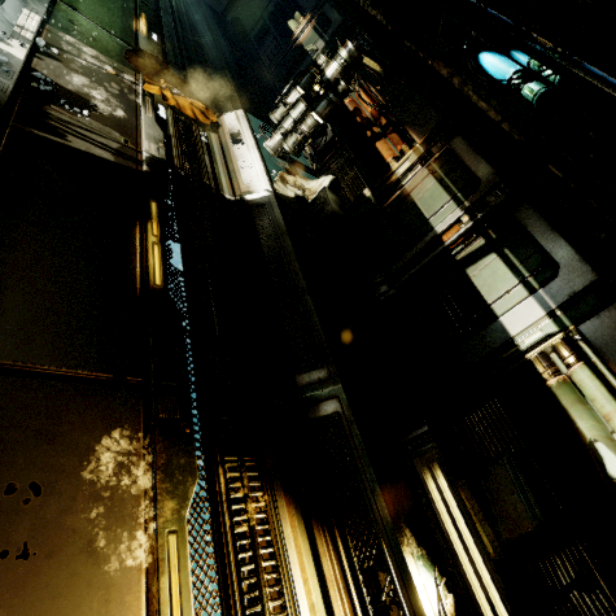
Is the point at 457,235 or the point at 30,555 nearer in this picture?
the point at 30,555

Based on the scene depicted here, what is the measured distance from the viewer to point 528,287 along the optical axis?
17.0 feet

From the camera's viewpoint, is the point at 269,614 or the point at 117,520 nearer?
the point at 117,520

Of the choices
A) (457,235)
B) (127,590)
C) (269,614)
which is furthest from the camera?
(457,235)

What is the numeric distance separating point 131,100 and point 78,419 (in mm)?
5339

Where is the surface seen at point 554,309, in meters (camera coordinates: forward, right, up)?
(4.88, 2.96, 0.01)

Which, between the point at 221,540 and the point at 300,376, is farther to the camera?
the point at 300,376

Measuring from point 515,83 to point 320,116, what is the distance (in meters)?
3.29

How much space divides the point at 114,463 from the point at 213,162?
526 centimetres

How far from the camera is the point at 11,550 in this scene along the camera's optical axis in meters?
2.42

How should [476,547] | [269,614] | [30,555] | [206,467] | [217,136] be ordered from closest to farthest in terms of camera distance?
[30,555]
[269,614]
[206,467]
[476,547]
[217,136]

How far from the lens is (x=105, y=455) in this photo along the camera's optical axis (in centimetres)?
302

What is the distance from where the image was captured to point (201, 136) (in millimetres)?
7238

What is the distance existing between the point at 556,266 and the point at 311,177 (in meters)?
5.25

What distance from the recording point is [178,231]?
205 inches

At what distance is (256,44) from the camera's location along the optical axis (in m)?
13.5

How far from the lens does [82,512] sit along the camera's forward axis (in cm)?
273

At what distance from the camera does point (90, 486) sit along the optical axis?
2.84m

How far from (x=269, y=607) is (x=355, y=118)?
834 cm

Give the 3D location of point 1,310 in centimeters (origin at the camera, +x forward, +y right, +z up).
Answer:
(311, -220, 0)

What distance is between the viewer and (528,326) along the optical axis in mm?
5061

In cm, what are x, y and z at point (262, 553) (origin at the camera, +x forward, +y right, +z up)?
(337, -33, -183)

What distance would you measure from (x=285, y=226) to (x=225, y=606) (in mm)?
4522
